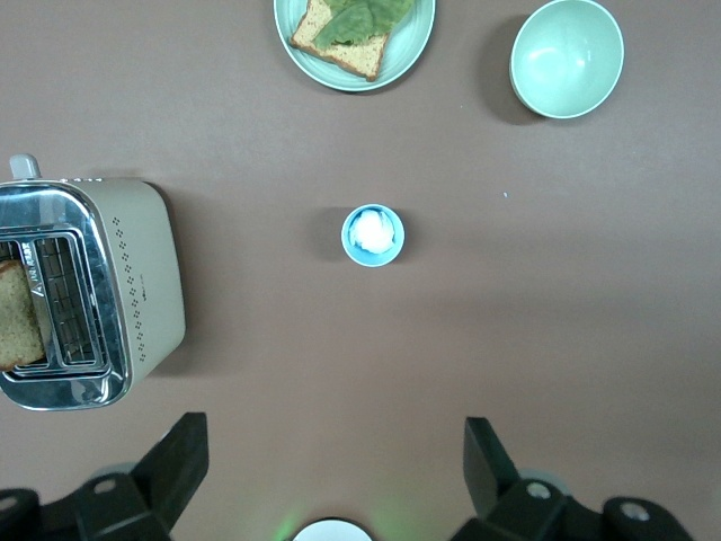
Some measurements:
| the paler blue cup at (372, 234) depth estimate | 0.589 metres. |
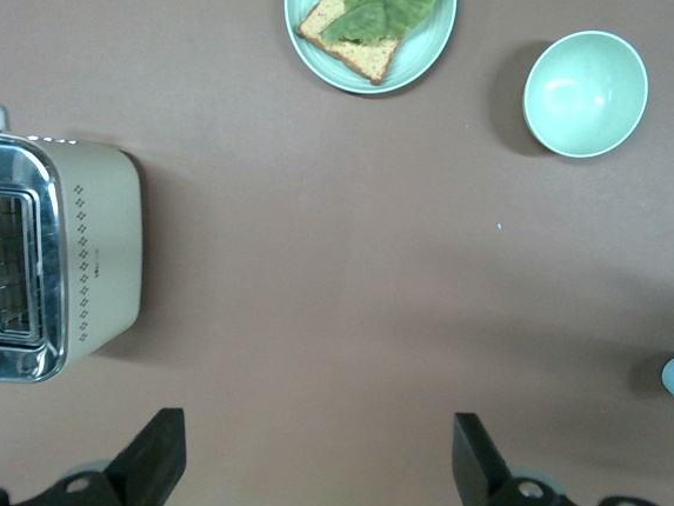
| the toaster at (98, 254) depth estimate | 0.503 metres. |
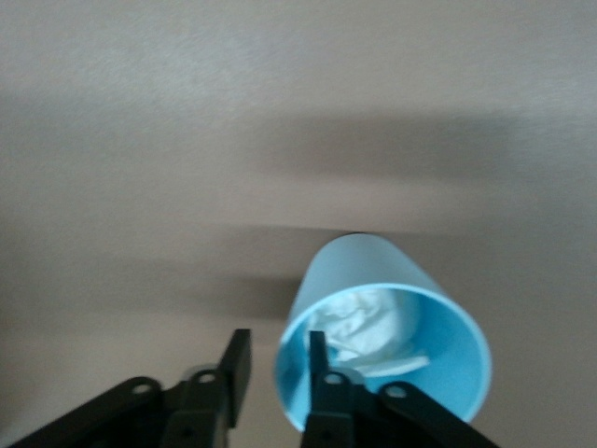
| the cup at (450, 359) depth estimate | 0.149 metres. |
